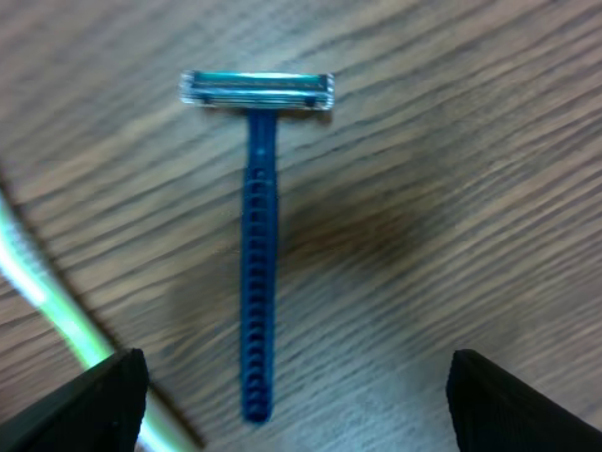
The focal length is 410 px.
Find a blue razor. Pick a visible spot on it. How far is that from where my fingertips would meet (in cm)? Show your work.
Where the fingertips would meet: at (290, 373), depth: about 9.5 cm
Blue razor: at (265, 93), depth: about 11.9 cm
Ahead = object depth - fingertip depth = 11.9 - 9.5 = 2.4 cm
Right of the fingertips: about -0.7 cm
Down from the fingertips: about -7.3 cm
Straight-line distance = sqrt(ahead^2 + right^2 + down^2) = sqrt(2.4^2 + (-0.7)^2 + (-7.3)^2) = 7.7 cm
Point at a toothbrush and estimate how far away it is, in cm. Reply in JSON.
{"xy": [6, 244], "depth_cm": 13.0}
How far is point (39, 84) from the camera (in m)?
0.134
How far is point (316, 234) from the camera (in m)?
0.139
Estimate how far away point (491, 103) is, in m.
0.133
